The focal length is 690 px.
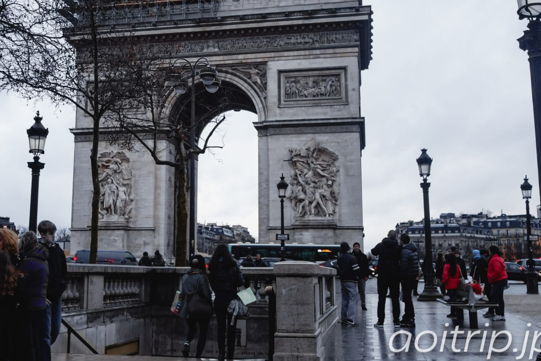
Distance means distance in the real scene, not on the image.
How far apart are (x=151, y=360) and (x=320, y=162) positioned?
24.1 metres

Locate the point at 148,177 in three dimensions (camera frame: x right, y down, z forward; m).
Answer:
(-6.06, -0.17, 34.20)

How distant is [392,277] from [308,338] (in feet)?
20.4

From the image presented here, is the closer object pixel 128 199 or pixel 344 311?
pixel 344 311

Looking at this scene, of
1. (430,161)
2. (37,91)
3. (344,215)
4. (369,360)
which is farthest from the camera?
(344,215)

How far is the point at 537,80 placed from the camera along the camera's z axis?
329 inches

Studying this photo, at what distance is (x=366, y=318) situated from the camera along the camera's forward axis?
17154 millimetres

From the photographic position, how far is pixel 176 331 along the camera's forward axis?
15.1 metres

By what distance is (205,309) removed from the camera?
1124 cm

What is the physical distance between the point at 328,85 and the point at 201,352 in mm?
24322

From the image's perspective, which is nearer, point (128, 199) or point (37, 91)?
point (37, 91)

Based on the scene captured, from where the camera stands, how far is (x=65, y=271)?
844cm

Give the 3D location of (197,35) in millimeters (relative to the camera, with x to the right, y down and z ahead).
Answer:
(-3725, -7401, 35018)

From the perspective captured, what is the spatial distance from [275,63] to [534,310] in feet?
64.1

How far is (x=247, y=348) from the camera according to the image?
15.1 metres

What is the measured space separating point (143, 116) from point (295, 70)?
7.85 meters

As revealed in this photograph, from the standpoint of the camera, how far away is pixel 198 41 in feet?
115

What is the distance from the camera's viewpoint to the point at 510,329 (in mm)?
13789

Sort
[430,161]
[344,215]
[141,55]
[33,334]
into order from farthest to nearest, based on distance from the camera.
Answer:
1. [344,215]
2. [430,161]
3. [141,55]
4. [33,334]

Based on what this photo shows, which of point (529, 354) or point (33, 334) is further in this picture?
point (529, 354)

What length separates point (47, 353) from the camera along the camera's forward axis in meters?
7.84

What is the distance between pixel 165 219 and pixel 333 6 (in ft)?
44.1

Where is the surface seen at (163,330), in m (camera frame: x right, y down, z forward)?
(-2.33, 3.25, 15.05)
